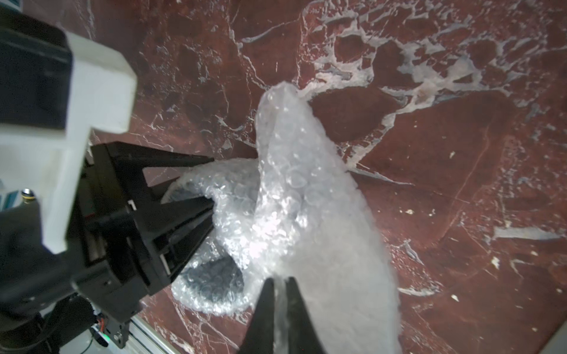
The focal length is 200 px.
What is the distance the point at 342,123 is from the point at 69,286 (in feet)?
0.692

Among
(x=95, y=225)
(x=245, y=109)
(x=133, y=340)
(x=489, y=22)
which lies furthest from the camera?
(x=133, y=340)

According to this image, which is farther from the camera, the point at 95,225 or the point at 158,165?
the point at 158,165

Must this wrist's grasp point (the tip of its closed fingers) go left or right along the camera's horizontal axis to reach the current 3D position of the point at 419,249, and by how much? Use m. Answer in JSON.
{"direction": "right", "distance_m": 0.119}

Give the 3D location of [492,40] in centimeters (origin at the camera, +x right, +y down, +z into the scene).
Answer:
(14.4, -8.4, 13.3)

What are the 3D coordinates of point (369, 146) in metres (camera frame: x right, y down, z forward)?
(0.078, -0.022, 0.172)

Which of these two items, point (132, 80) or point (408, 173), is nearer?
point (132, 80)

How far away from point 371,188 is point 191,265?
0.165 metres

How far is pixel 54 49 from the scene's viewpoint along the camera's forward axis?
0.066m

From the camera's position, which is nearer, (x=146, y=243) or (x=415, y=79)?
(x=146, y=243)

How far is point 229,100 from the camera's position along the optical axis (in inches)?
8.61

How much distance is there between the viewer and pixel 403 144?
16.2 centimetres

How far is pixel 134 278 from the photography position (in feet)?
0.372

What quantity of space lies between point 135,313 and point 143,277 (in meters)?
0.026

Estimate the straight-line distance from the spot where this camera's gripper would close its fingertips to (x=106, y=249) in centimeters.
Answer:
9.5

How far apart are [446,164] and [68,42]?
0.735ft

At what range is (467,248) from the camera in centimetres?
15.7

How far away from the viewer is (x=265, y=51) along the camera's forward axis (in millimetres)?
194

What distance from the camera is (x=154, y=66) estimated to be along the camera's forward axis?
25.3cm

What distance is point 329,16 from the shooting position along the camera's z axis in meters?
0.168

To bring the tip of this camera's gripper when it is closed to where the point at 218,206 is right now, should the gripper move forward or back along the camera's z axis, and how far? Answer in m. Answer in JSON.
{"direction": "forward", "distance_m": 0.042}

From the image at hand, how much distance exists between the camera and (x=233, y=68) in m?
0.210

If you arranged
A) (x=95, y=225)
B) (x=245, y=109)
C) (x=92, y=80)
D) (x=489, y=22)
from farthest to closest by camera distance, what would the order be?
(x=245, y=109) → (x=489, y=22) → (x=95, y=225) → (x=92, y=80)

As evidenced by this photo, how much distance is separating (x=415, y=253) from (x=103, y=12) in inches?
18.20

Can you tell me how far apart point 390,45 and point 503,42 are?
68 millimetres

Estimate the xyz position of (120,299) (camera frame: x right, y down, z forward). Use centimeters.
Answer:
(-9.0, 6.6, 11.3)

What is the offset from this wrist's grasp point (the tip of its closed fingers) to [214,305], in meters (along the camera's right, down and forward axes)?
(-0.049, 0.042, 0.055)
